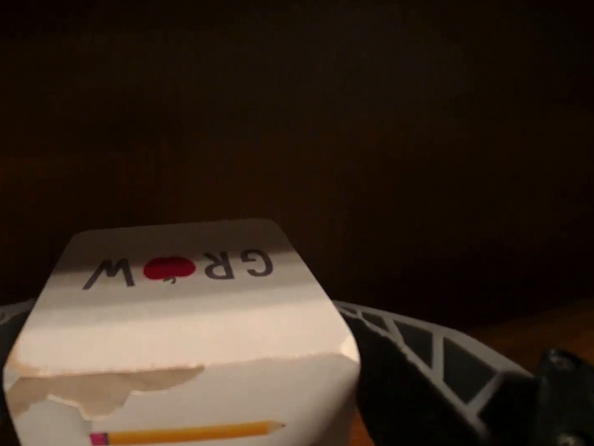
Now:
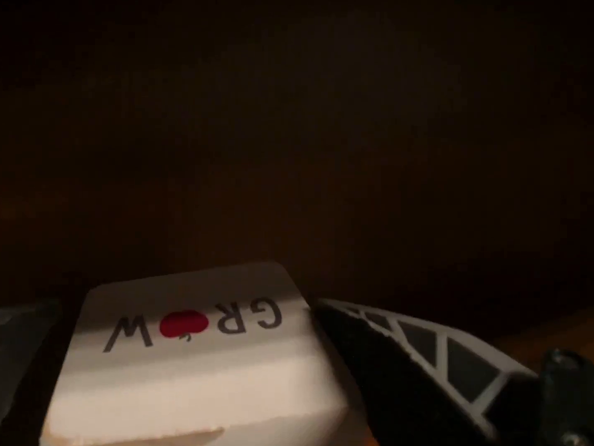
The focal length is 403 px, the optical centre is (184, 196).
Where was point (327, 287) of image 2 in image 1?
[322, 270]
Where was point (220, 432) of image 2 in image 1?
[200, 369]
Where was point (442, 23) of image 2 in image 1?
[449, 3]
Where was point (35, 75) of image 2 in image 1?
[32, 30]
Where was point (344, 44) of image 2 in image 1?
[350, 16]
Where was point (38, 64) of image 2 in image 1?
[36, 19]
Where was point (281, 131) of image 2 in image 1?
[281, 102]
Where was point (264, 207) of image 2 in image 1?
[259, 179]
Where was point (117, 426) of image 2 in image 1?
[87, 361]
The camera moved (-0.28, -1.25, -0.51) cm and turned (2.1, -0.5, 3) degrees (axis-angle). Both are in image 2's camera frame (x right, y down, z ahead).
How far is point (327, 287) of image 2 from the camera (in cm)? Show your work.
Same point in image 1: (322, 270)
Lens distortion: small
Without the rotation = (322, 270) rotated by (-2.1, 0.5, -3) degrees = (331, 278)
Parallax in y = 278 - 287 = -9 px, too small to triangulate
Depth ≈ 32.6 cm
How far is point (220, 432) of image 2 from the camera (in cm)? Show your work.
Same point in image 1: (200, 369)
Lens distortion: too large to triangulate
Depth ≈ 8.2 cm
